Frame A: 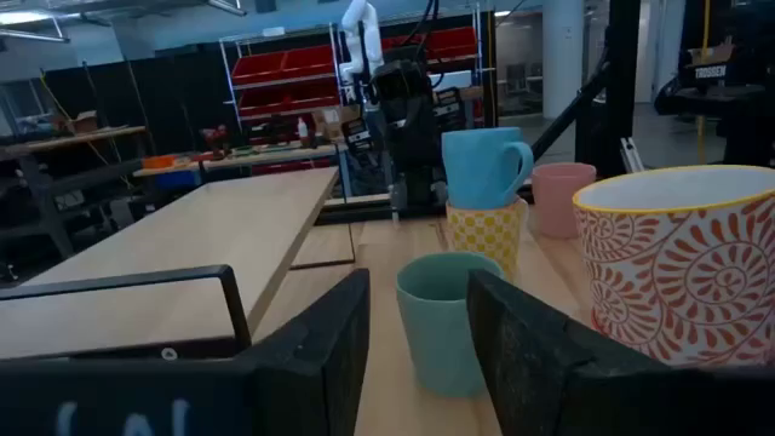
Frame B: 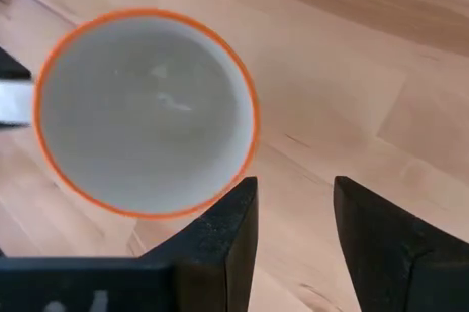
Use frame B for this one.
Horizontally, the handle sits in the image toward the left.
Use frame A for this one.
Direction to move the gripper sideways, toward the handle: right.
